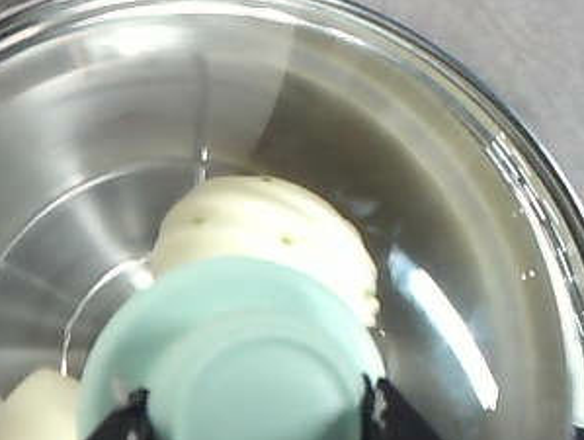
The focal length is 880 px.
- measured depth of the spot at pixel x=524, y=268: 18.4 cm.
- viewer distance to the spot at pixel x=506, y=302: 18.7 cm.
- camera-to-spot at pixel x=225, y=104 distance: 18.9 cm.
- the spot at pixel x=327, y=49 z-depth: 18.0 cm.
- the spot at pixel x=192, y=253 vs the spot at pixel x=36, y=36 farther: The spot at pixel x=192, y=253.
